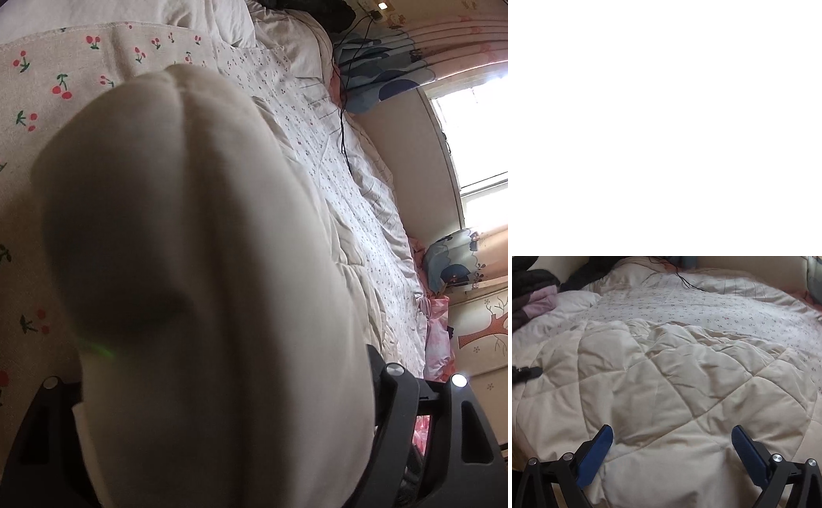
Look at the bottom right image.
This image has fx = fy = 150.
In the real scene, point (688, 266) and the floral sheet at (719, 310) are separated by sixty-two centimetres, point to point.
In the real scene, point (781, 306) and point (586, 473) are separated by eighty-six centimetres, point to point.
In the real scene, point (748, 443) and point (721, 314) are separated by forty-two centimetres, point to point.
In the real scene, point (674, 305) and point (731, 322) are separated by twenty-one centimetres, point to point.
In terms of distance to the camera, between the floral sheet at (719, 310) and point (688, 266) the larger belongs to point (688, 266).
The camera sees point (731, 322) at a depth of thirty-six centimetres.
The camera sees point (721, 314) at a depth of forty centimetres.
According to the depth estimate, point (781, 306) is forty-nine centimetres from the camera.
